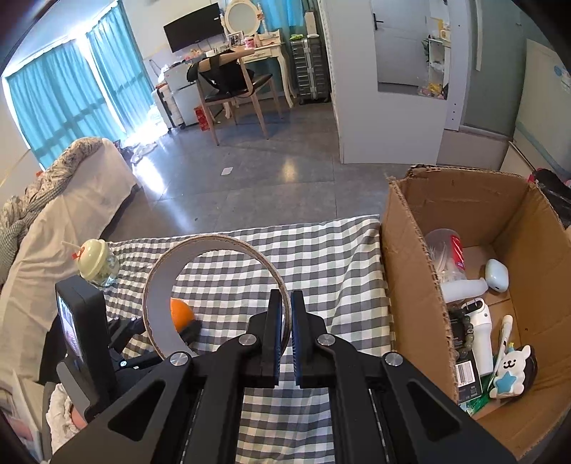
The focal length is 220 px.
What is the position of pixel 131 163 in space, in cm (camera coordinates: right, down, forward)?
(-181.9, -90.1, 202.7)

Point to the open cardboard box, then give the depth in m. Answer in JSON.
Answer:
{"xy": [403, 250], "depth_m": 0.170}

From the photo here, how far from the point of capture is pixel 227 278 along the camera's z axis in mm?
271

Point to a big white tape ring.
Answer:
(157, 282)

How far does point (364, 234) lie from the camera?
9.26 inches

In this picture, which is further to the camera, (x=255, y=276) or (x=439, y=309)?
(x=255, y=276)

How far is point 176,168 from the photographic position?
1.605 metres

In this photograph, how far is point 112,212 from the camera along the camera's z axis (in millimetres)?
1278

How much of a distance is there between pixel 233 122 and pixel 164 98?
3.408 ft

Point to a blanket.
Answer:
(41, 193)

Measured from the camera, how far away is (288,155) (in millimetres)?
1346

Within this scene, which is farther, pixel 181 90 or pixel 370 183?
pixel 181 90

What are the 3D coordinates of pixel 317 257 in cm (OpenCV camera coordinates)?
(3.7, 2.1, 25.8)

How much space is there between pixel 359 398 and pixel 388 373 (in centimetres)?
1.5

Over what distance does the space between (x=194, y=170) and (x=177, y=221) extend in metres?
0.516

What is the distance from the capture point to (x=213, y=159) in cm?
152.5

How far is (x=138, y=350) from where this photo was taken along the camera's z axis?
0.227m

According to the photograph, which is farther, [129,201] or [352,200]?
[129,201]

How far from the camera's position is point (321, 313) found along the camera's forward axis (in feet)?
0.728

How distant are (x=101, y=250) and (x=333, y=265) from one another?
383 mm
